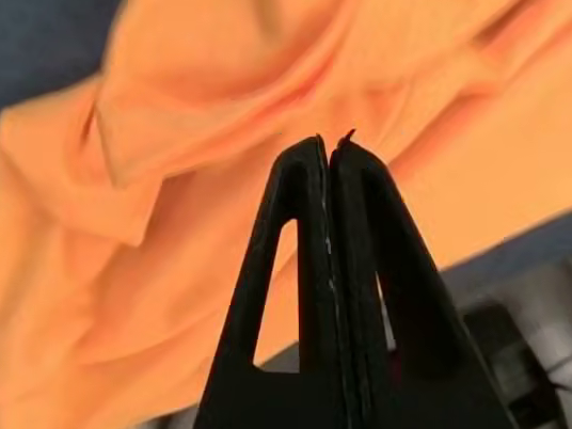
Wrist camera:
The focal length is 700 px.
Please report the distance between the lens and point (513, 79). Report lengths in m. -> It's about 0.233 m away.
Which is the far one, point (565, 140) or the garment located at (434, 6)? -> Point (565, 140).
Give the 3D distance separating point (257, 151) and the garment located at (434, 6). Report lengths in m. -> That's roughly 0.070 m.
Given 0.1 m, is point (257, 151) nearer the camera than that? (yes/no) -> No
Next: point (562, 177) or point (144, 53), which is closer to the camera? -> Point (144, 53) sits closer.
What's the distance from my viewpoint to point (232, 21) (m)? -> Looks like 0.195 m.
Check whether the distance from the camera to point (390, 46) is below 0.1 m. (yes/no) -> No
